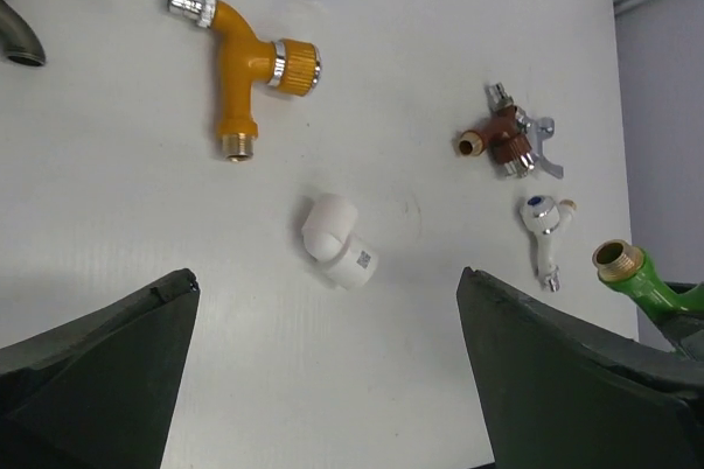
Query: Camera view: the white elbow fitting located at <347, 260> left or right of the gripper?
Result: right
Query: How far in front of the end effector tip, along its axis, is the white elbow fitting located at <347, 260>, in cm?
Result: roughly 10.4 cm
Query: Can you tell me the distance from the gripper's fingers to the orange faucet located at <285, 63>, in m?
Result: roughly 0.209 m
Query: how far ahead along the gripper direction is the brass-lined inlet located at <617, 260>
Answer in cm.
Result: roughly 6.4 cm
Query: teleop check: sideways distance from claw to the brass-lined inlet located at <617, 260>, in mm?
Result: 159 mm right
